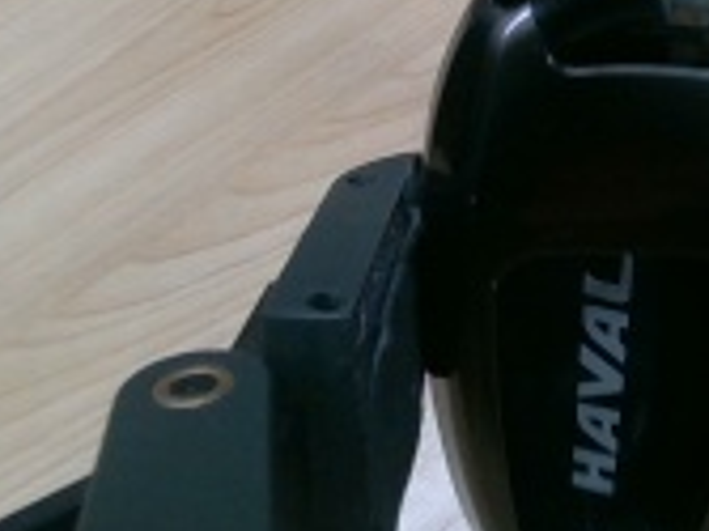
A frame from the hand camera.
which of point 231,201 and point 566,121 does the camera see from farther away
point 231,201

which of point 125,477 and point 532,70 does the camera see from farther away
point 532,70

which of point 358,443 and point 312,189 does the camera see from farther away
point 312,189

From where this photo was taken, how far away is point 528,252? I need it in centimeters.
9.2cm

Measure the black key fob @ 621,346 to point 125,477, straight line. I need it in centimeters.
5.1cm

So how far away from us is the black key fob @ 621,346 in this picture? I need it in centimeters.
9.4cm

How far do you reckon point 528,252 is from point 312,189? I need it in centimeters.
15.8cm

